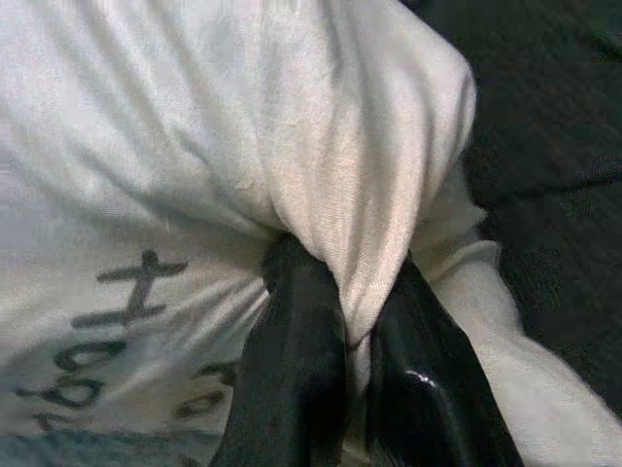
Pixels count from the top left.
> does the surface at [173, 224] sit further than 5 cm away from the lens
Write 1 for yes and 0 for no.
1
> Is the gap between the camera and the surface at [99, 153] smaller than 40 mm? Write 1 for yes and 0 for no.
0
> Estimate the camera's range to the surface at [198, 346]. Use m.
around 0.102 m
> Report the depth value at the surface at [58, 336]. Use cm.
around 9.4 cm
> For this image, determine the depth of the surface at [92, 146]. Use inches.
around 3.2 in
